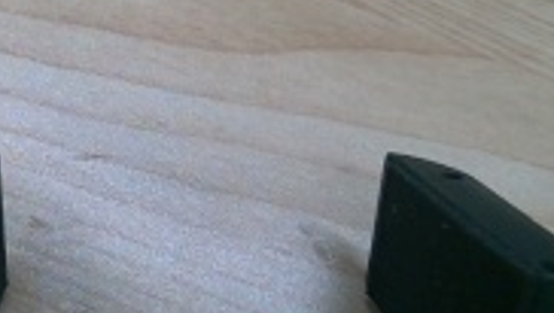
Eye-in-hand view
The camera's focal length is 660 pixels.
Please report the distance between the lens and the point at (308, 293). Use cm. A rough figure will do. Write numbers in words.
eleven centimetres
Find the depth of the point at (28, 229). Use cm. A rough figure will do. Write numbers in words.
ten centimetres
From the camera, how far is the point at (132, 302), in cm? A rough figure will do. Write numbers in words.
ten centimetres
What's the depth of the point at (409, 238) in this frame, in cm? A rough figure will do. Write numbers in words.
nine centimetres
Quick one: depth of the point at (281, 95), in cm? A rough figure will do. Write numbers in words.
thirteen centimetres
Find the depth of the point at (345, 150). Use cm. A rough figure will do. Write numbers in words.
twelve centimetres
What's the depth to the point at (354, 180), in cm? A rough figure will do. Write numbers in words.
twelve centimetres
